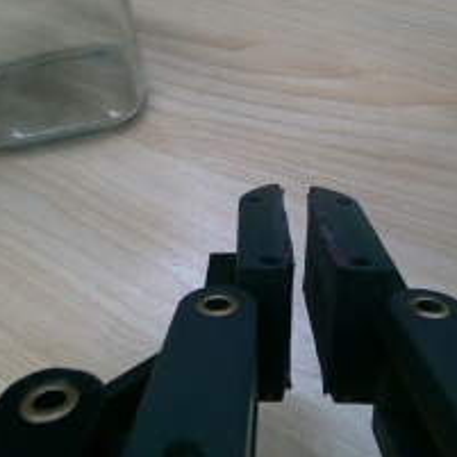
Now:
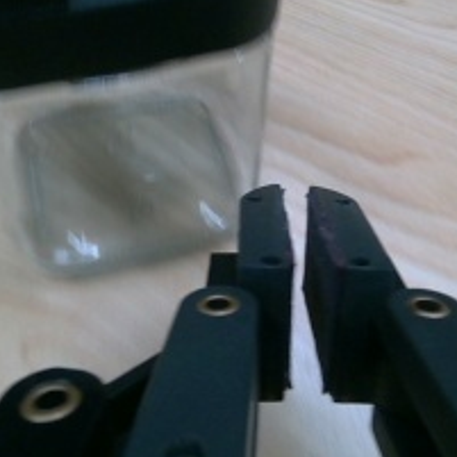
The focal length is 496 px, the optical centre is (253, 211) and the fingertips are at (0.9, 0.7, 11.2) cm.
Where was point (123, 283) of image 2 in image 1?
[36, 155]
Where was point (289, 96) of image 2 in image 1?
[165, 19]
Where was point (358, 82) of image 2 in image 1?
[220, 4]
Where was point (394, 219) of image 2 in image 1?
[236, 80]
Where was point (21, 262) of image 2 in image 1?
out of view
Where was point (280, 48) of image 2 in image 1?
out of view
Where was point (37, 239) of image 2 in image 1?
out of view
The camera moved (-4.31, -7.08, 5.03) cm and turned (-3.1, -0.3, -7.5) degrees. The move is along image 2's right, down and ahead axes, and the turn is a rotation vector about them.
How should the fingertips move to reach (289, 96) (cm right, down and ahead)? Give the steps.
Match in image 1: (165, 19)
Lens distortion: small
Corrected for the turn = (165, 19) rotated by (3.1, 0.3, 7.5) degrees = (194, -22)
Shift in y = -22 - 96 = -118 px
Pixels from centre = -22 - 211 = -233 px
Depth = (focal length * move down - pixels from centre * move ahead) / shift = (496 * (-7.08) - (-233) * 5.03) / (-118) = (-3511.68 - (-1171.99)) / (-118) = -2339.69 / (-118) = 19.8 cm
Right of the camera = (x - centre x) * depth / focal length = (289 - 253) * 19.8 / 496 = 1.4 cm
Down from the camera = (y - centre y) * depth / focal length = (96 - 211) * 19.8 / 496 = -4.6 cm
From the fingertips = (right, down, depth) - fingertips = (1.4, -4.6, 19.8) - (0.9, 0.7, 11.2) = (0.5, -5.3, 8.6) cm
Would closing now pinch that exact spot? no
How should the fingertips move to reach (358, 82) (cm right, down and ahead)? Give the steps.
Match in image 1: (220, 4)
Lens distortion: small
Corrected for the turn = (220, 4) rotated by (3.1, 0.3, 7.5) degrees = (252, -31)
Shift in y = -31 - 82 = -113 px
Pixels from centre = -31 - 211 = -242 px
Depth = (focal length * move down - pixels from centre * move ahead) / shift = (496 * (-7.08) - (-242) * 5.03) / (-113) = (-3511.68 - (-1217.26)) / (-113) = -2294.42 / (-113) = 20.3 cm
Right of the camera = (x - centre x) * depth / focal length = (358 - 253) * 20.3 / 496 = 4.3 cm
Down from the camera = (y - centre y) * depth / focal length = (82 - 211) * 20.3 / 496 = -5.3 cm
From the fingertips = (right, down, depth) - fingertips = (4.3, -5.3, 20.3) - (0.9, 0.7, 11.2) = (3.4, -6.0, 9.1) cm
Would closing now pinch that exact spot? no
